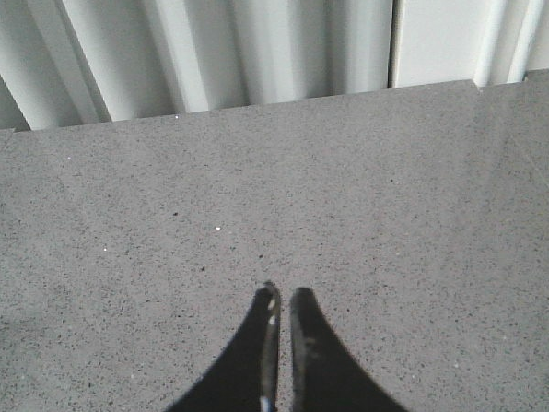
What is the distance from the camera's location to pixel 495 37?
1.968 feet

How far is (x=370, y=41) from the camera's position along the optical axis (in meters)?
0.615

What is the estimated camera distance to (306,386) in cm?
7.2

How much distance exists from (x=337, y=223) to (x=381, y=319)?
0.394ft

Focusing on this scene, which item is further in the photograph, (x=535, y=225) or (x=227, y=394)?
(x=535, y=225)

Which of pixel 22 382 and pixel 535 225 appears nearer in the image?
pixel 22 382

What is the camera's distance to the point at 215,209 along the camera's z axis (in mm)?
519

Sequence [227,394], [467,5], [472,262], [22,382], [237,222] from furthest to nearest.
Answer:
[467,5], [237,222], [472,262], [22,382], [227,394]

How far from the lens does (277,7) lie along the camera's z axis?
1.910 ft

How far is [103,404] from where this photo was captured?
0.373 m

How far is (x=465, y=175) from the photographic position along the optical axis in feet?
1.685

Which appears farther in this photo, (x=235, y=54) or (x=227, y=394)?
(x=235, y=54)

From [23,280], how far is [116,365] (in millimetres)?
158

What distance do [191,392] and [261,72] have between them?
627mm

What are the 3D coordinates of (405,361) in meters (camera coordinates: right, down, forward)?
(0.107, 0.126, 0.370)

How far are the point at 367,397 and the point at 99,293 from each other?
42.9 cm

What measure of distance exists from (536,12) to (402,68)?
0.176 m

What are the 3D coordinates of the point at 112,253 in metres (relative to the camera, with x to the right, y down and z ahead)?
(-0.172, 0.051, 0.487)

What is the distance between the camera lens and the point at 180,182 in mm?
558

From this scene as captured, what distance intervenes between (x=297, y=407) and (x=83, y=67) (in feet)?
2.200

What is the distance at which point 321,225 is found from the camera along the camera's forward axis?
0.484 m

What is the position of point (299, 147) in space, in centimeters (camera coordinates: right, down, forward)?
(3.3, -7.6, 58.4)

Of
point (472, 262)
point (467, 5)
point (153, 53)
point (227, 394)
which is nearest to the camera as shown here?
point (227, 394)
